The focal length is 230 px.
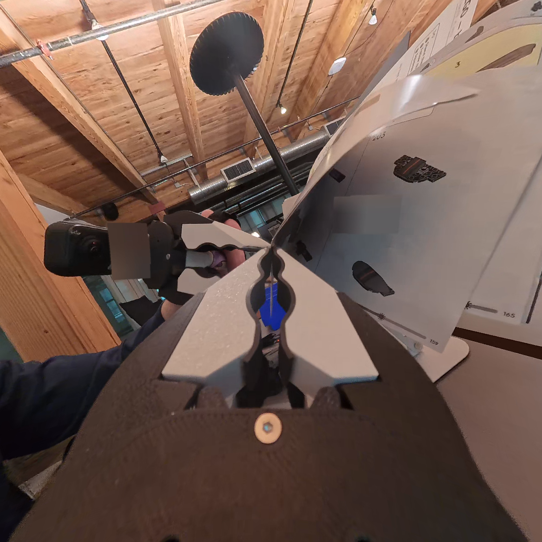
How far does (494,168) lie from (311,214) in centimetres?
15.3

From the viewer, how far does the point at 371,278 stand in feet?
0.66

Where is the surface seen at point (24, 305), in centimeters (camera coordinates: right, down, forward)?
(-73.6, 10.3, 67.9)

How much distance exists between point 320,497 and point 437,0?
6606 mm

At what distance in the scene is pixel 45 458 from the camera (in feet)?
6.38

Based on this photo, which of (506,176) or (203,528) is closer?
(203,528)

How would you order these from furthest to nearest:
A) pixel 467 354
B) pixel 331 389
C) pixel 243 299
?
pixel 467 354, pixel 243 299, pixel 331 389

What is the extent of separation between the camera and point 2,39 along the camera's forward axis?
156.4 cm

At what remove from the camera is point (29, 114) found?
2445 millimetres

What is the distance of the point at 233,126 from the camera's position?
457.7cm

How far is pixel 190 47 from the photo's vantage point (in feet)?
8.58

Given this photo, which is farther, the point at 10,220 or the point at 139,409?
the point at 10,220

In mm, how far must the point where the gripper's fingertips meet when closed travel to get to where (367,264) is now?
102

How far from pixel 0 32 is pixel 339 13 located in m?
3.79

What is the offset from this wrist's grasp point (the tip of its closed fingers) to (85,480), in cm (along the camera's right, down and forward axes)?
(-3.7, 5.6, -10.8)

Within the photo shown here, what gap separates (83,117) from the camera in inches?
96.81

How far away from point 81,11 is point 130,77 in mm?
717

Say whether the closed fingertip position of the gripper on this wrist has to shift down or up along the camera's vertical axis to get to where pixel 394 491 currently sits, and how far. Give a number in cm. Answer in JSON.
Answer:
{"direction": "down", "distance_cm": 5.5}

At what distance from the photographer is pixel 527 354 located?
0.26 meters

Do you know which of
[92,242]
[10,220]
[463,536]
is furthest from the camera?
[10,220]

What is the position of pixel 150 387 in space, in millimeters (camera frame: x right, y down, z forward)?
(-32, 31, 61)

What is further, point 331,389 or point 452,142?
point 452,142

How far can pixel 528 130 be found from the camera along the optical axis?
13.8 centimetres

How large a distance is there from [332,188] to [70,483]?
0.27 meters

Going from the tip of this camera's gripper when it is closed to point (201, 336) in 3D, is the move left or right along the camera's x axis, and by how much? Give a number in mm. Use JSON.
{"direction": "left", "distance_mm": 24}

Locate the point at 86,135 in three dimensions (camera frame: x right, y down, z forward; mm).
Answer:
(-2123, -1552, 2613)
